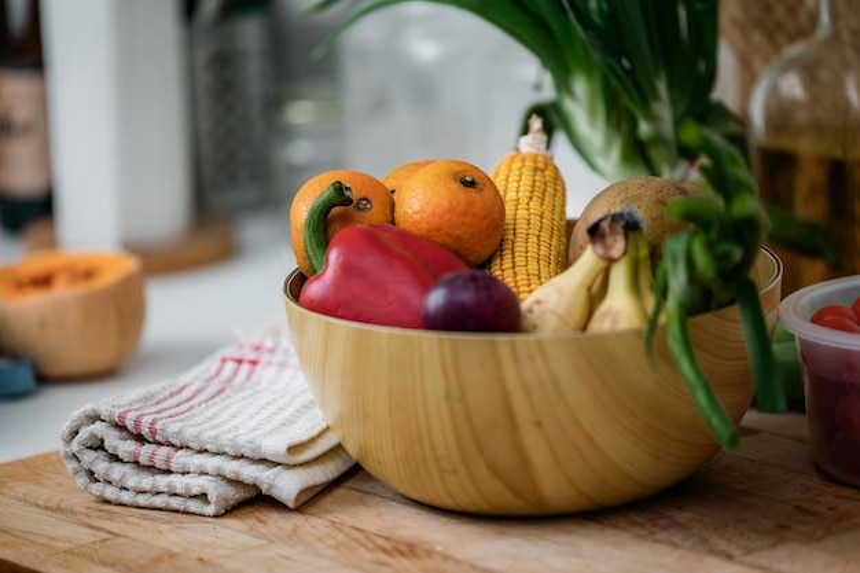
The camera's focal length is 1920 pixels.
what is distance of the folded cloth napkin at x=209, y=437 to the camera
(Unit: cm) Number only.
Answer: 113.9
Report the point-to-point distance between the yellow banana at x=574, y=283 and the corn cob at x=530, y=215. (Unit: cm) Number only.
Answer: 15.4
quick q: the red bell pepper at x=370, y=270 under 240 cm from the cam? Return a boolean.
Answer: true
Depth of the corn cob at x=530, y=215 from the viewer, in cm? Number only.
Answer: 118.6
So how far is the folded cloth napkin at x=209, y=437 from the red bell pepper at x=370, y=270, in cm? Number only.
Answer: 15.6
